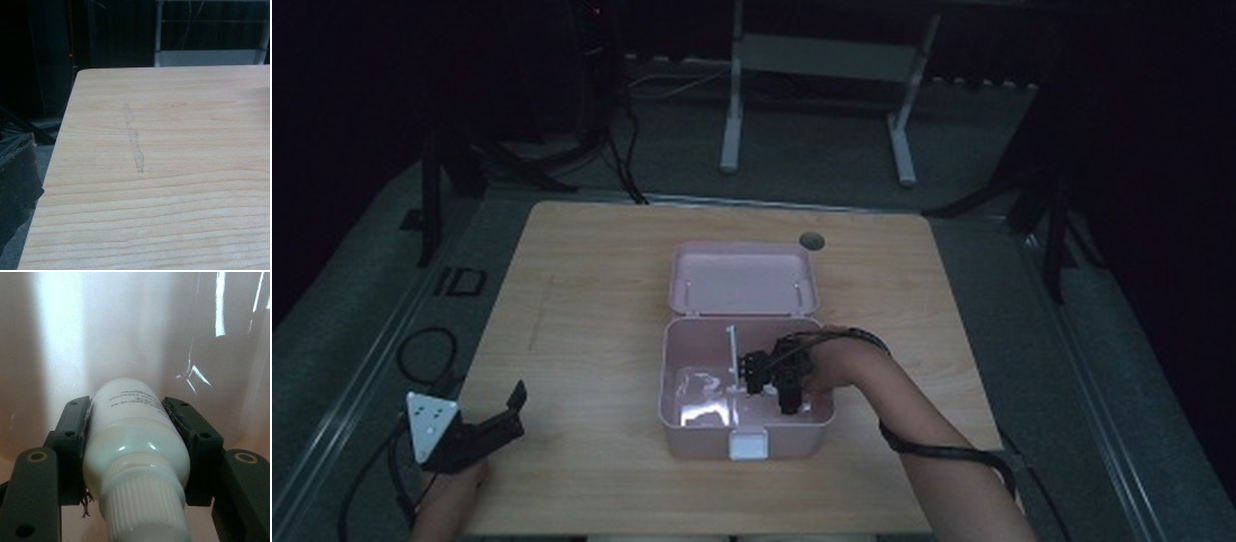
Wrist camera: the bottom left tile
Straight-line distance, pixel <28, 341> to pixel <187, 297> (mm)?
73
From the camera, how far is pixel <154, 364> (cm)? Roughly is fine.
12
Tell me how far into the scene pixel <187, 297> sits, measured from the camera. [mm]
109
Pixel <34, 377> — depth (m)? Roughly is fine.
0.11
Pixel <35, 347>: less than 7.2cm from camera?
no
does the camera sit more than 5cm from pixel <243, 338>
yes
